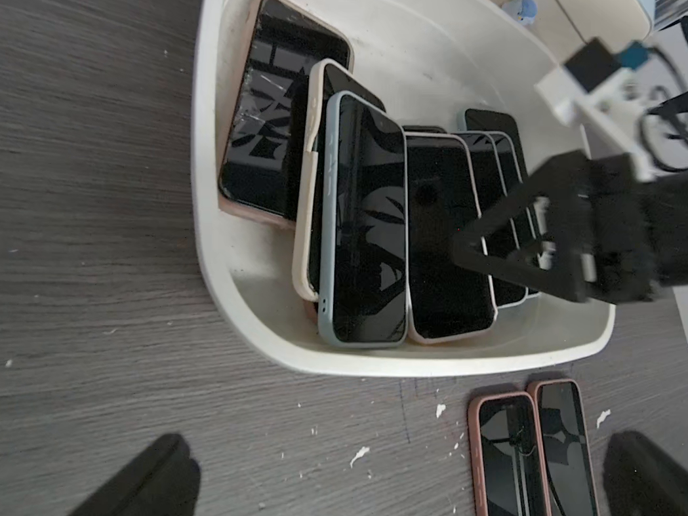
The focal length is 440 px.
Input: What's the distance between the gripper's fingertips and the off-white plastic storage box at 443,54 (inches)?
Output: Estimated at 15.5 inches.
